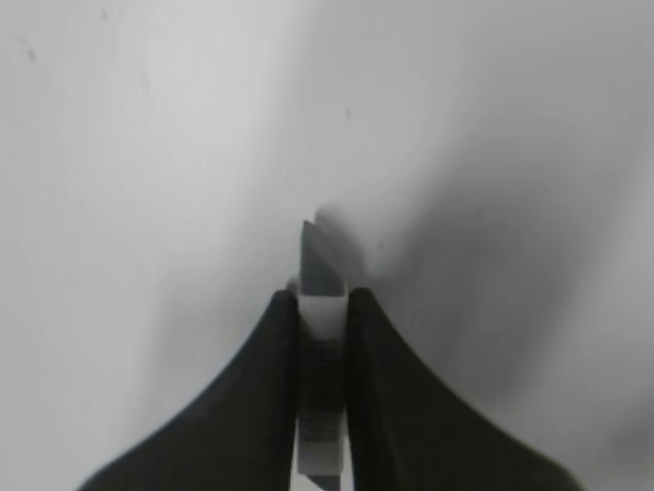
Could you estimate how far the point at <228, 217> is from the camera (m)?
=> About 0.115 m.
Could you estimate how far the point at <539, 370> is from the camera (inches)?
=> Approximately 5.0 in.
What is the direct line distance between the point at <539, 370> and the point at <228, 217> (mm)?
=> Around 86 mm, point to point.
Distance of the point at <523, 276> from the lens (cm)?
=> It's about 12.0 cm away.
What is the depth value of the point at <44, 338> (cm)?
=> It's about 12.6 cm away.
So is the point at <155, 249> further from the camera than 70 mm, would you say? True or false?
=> true
